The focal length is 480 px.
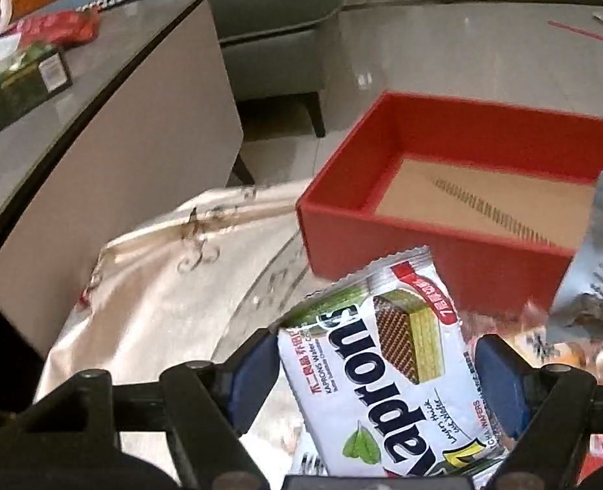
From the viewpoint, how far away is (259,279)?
37.1cm

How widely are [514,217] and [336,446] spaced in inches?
11.77

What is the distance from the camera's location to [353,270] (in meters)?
0.335

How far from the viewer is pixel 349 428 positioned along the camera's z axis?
13.2 cm

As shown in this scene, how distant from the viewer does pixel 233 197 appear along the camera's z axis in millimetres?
436

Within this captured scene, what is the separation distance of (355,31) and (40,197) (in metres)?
1.386

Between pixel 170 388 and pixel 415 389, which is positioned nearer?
pixel 170 388

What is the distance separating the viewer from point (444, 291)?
14.1 centimetres

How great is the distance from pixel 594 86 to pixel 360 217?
1.060 m

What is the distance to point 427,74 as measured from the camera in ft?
3.842

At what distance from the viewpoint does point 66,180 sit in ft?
1.232

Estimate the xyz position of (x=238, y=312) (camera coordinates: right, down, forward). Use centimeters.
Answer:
(-4.7, 4.9, 34.9)

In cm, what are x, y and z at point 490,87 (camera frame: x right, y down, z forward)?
(45.9, -39.2, 107.8)

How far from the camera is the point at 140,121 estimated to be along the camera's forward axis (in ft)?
1.635

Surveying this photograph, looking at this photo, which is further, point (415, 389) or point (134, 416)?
point (415, 389)

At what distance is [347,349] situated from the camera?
5.44 inches

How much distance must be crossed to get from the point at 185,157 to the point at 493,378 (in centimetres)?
55.9

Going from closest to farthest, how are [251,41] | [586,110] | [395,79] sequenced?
[251,41]
[586,110]
[395,79]

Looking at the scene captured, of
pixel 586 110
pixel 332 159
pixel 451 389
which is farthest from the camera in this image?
pixel 586 110

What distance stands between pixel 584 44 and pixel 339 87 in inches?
30.97

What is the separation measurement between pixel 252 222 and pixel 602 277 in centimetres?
32.2

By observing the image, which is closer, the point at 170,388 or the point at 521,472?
the point at 521,472

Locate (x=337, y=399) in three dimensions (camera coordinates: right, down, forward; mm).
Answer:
(10, 45, 135)
